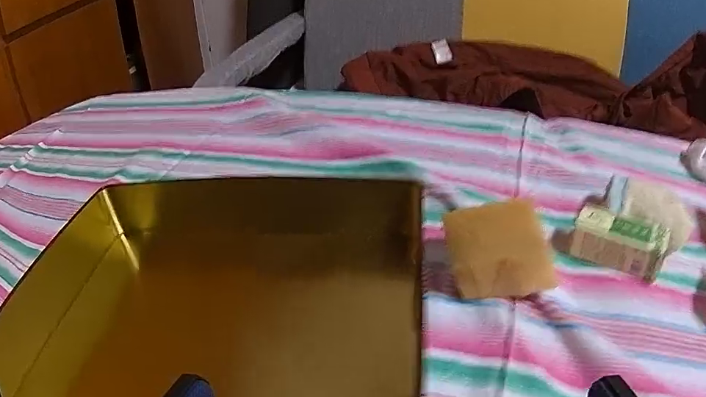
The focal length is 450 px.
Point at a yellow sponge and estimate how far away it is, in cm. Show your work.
Position in the image: (501, 256)
Opposite edges: (450, 261), (547, 241)
Span in pixels = √((547 - 450)² + (261 - 241)²) = 99 px
Actual span ≈ 6.1 cm
Distance = focal length · actual span / span in pixels = 450 · 6.1 / 99 = 27.7 cm
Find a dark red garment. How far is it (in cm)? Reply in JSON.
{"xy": [701, 93], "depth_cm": 74.4}
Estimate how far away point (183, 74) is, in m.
1.249
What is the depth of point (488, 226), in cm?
28.1
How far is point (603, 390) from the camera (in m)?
0.094
